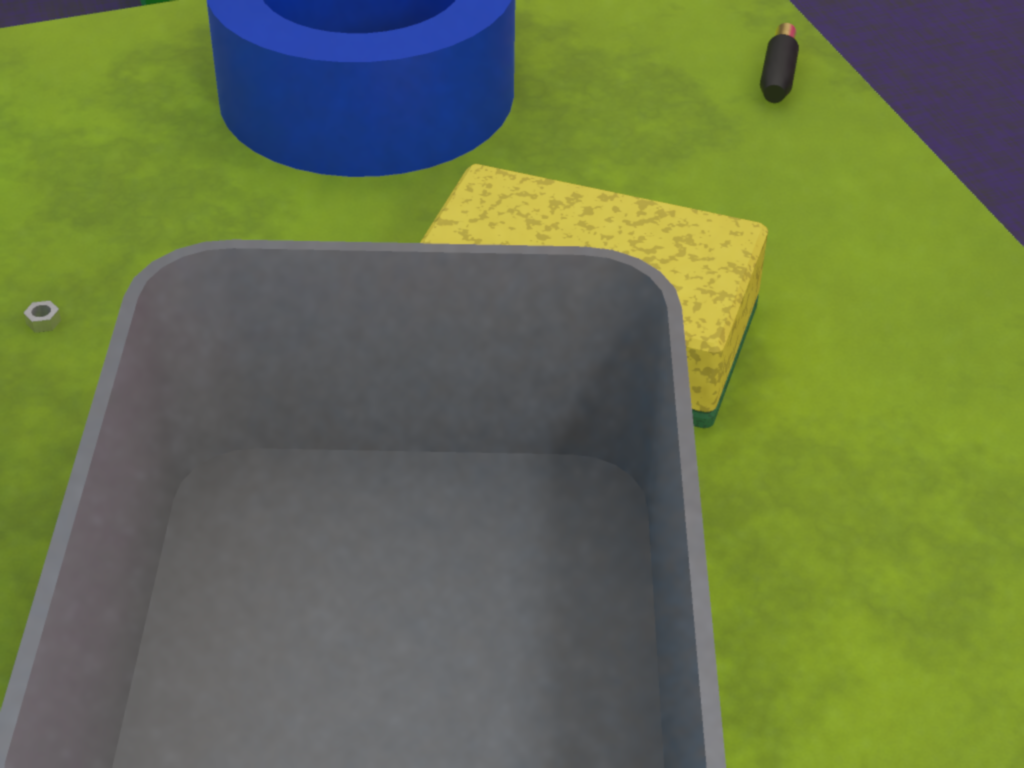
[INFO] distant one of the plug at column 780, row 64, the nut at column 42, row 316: plug
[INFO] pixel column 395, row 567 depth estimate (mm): 465
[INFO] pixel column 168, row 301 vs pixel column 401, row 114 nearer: pixel column 168, row 301
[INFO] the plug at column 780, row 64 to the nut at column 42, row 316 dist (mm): 294
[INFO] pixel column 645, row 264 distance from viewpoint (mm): 446
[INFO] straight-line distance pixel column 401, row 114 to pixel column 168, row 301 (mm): 170
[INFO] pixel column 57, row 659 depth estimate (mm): 363
